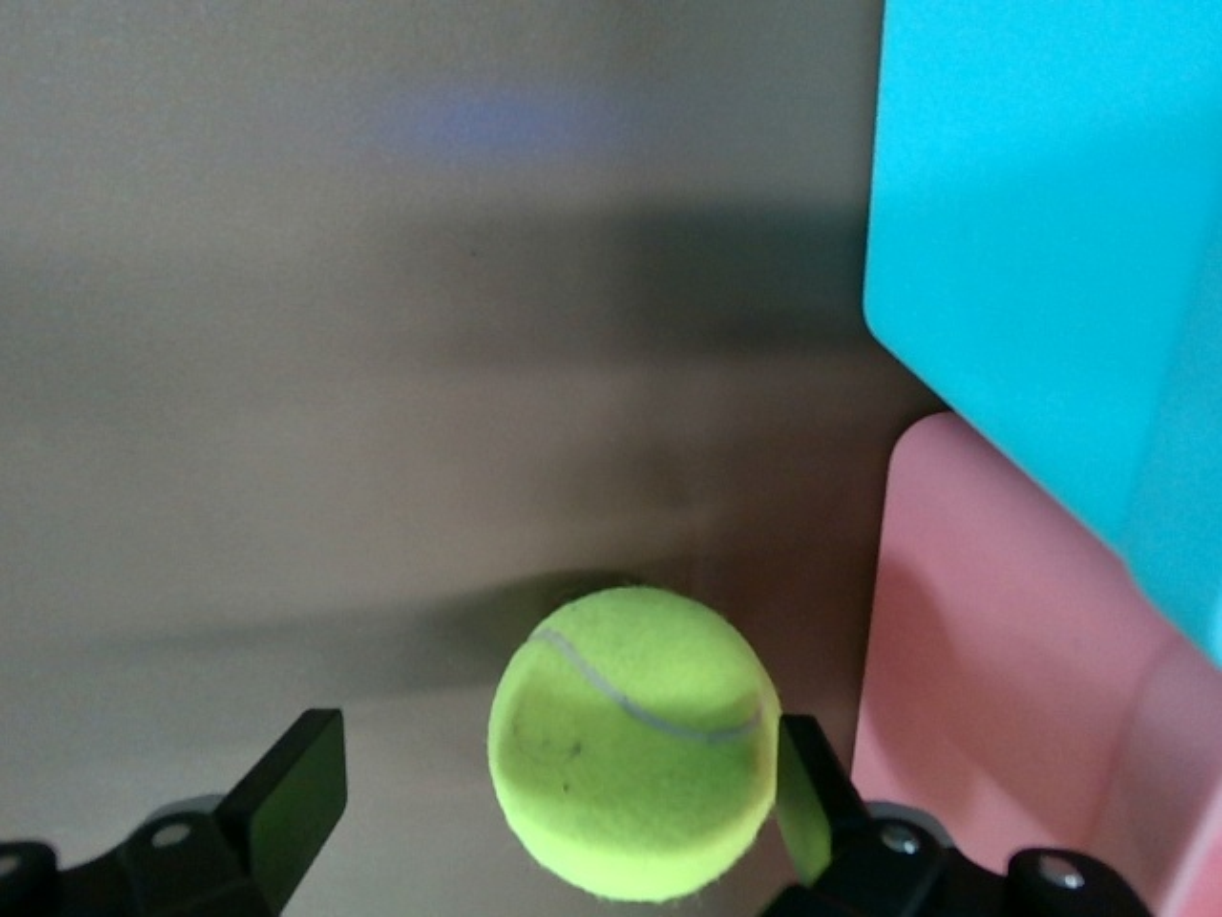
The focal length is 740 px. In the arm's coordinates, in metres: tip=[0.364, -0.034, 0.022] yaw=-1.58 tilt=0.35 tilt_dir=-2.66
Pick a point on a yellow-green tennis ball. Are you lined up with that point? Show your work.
Yellow-green tennis ball: pixel (634, 721)
Spot straight below the gripper: (567, 730)
Offset right in the image ≈ 0.012 m
Offset up in the image ≈ 0.015 m
Image right, in the arm's axes = (cos(yaw), sin(yaw)) = (cos(-1.58), sin(-1.58)) = (-0.009, -1.000)
Image up, in the arm's axes = (-sin(yaw), cos(yaw)) = (1.000, -0.009)
Move = offset right × image right + offset up × image up = 0.012 × (-0.009, -1.000) + 0.015 × (1.000, -0.009) = (0.015, -0.012) m
Target = tip + move = (0.364, -0.034) + (0.015, -0.012) = (0.379, -0.046) m
Length of the move = √(0.015² + (-0.012)²) = 0.019 m
Lined up (within 0.02 m)? 0.019 < 0.02, so yes
